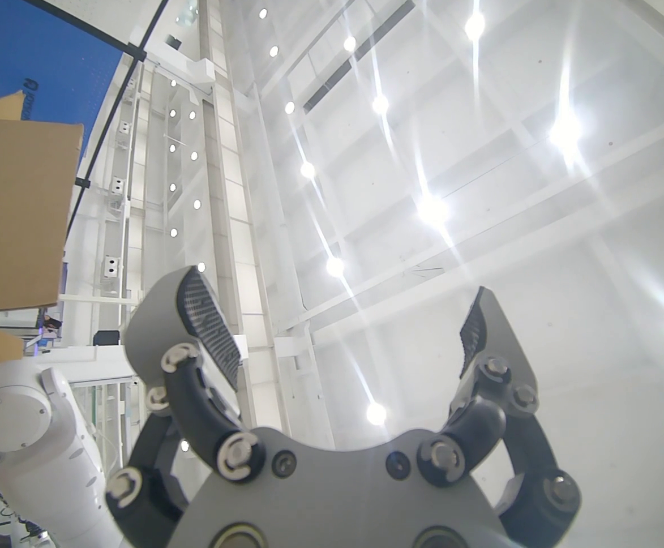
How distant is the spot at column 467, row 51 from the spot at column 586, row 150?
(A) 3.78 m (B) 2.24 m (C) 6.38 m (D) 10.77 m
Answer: B
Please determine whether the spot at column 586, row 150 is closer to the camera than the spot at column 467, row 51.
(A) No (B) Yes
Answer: B
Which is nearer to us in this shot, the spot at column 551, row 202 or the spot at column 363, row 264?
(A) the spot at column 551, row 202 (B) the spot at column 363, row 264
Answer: A
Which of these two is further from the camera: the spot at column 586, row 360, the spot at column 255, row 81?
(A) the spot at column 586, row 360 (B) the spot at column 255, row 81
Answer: B
